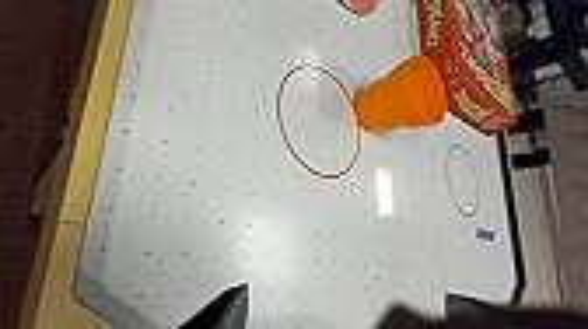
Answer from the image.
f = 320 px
the orange cup-shaped bowl seen at (404, 92) width, estimated - 5.9 centimeters
the red box seen at (467, 61) → the orange cup-shaped bowl seen at (404, 92) length - 27.7 centimeters
nearer of the red box seen at (467, 61) and the orange cup-shaped bowl seen at (404, 92) - the orange cup-shaped bowl
the orange cup-shaped bowl seen at (404, 92) real-world length - 9.8 centimeters
